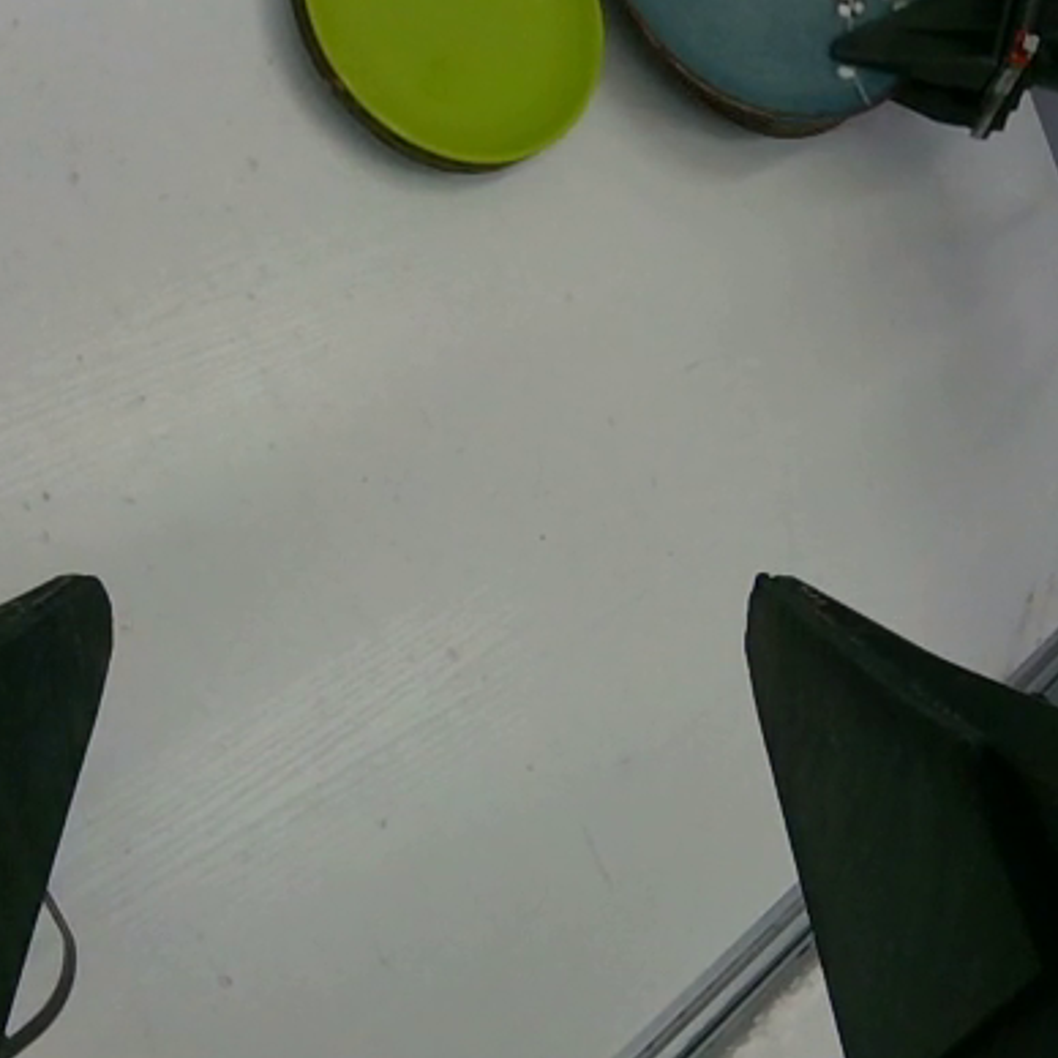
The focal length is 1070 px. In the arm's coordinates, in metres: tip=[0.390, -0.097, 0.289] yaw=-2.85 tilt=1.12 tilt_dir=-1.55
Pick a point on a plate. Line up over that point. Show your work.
Plate: pixel (448, 14)
Going straight down, the gripper lands at: (72, 635)
Offset right in the image ≈ 0.145 m
Offset up in the image ≈ 0.285 m
Image right, in the arm's axes = (cos(yaw), sin(yaw)) = (cos(-2.85), sin(-2.85)) = (-0.958, -0.287)
Image up, in the arm's axes = (-sin(yaw), cos(yaw)) = (0.287, -0.958)
Move = offset right * image right + offset up * image up = 0.145 * (-0.958, -0.287) + 0.285 * (0.287, -0.958) = (-0.057, -0.315) m
Goal = tip + move = (0.390, -0.097) + (-0.057, -0.315) = (0.333, -0.412) m
Distance to move = sqrt((-0.057)^2 + (-0.315)^2) = 0.320 m
Lined up before moving (within 0.02 m)? 0.320 >= 0.02, so no
